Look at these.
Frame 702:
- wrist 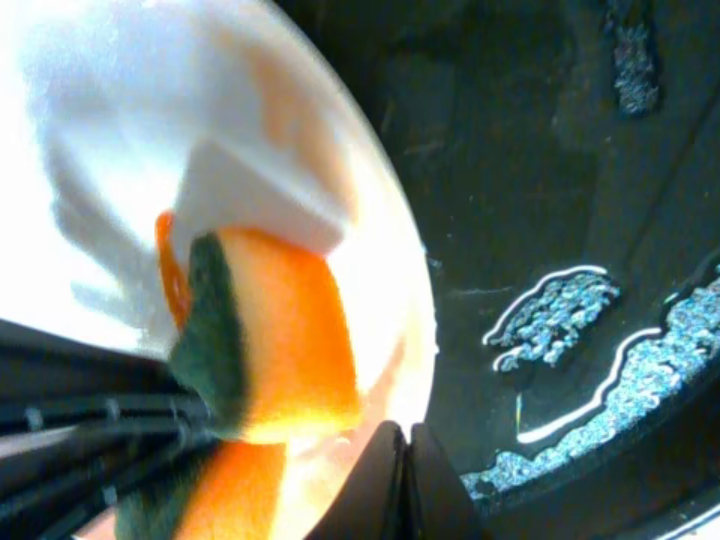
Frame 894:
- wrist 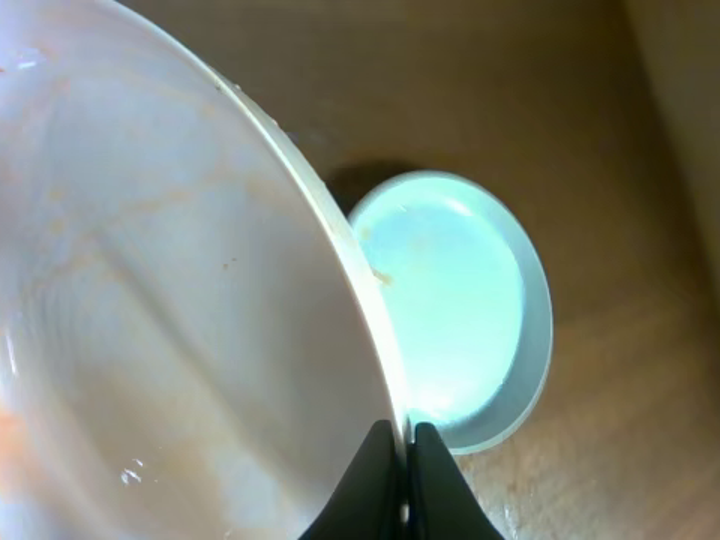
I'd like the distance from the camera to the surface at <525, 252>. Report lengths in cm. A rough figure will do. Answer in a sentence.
Relative to the camera, the surface at <525, 252> sits at a depth of 38 cm.

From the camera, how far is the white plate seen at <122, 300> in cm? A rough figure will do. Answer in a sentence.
By my estimate, the white plate seen at <122, 300> is 15 cm from the camera.

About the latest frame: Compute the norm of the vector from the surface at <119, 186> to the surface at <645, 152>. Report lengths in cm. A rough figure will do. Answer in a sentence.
Between the surface at <119, 186> and the surface at <645, 152>, the distance is 56 cm.

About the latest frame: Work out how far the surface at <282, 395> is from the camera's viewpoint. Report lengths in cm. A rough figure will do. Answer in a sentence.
From where the picture was taken, the surface at <282, 395> is about 13 cm away.

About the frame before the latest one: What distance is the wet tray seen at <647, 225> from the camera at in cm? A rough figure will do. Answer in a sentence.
The wet tray seen at <647, 225> appears at a camera distance of 11 cm.

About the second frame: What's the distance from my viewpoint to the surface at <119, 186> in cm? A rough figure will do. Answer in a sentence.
By my estimate, the surface at <119, 186> is 14 cm from the camera.

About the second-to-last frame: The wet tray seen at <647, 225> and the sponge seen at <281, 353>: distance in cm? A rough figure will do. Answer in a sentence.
Measured point to point, the wet tray seen at <647, 225> and the sponge seen at <281, 353> are 9 cm apart.

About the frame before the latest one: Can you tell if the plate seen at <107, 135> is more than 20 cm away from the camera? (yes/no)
no

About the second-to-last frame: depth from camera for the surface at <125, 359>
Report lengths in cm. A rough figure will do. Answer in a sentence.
The distance from the camera to the surface at <125, 359> comes out to 12 cm.

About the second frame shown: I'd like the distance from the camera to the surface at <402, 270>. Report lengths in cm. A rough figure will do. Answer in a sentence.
The distance from the camera to the surface at <402, 270> is 34 cm.

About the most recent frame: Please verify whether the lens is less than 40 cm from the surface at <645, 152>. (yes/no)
no

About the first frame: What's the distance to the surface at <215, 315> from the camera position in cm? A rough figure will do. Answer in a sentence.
The surface at <215, 315> has a depth from the camera of 11 cm.

